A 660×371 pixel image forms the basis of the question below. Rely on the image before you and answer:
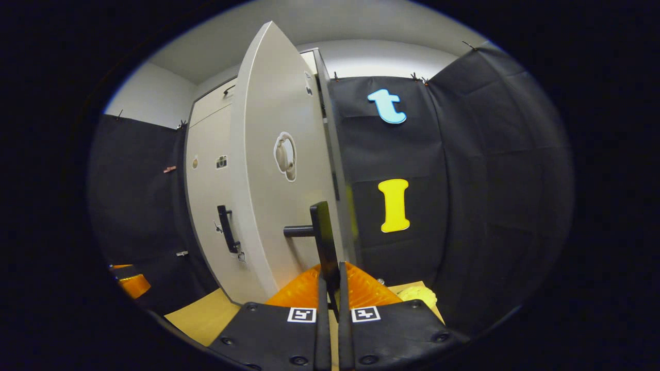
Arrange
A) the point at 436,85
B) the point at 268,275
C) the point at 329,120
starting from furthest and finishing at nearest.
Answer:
the point at 436,85 > the point at 329,120 > the point at 268,275

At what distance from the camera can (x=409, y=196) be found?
914 millimetres

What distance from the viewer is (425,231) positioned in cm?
92.0

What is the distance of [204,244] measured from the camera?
14.72 inches

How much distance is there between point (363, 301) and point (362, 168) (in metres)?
0.867

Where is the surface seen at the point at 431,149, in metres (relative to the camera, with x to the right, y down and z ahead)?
(0.661, -0.298, 0.918)

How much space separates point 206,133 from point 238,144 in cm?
44.5

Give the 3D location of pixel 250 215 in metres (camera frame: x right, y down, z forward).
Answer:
(-0.057, 0.021, 0.107)

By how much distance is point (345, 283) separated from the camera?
0.099 m

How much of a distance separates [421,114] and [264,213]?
122.1cm

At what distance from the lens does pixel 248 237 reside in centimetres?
10.8

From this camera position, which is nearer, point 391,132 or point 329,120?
point 329,120

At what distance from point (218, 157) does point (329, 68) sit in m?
1.139

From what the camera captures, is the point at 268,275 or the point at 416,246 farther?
the point at 416,246

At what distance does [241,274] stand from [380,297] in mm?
473

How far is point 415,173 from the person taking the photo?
91.5cm

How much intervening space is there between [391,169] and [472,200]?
56.0 centimetres

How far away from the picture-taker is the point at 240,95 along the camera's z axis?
105 millimetres

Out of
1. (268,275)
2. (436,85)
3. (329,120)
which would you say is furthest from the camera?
(436,85)

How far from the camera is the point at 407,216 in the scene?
915mm

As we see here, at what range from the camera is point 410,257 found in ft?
3.013

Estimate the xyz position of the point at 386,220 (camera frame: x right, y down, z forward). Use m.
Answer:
(0.320, 0.202, 0.907)

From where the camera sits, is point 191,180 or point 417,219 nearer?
point 191,180
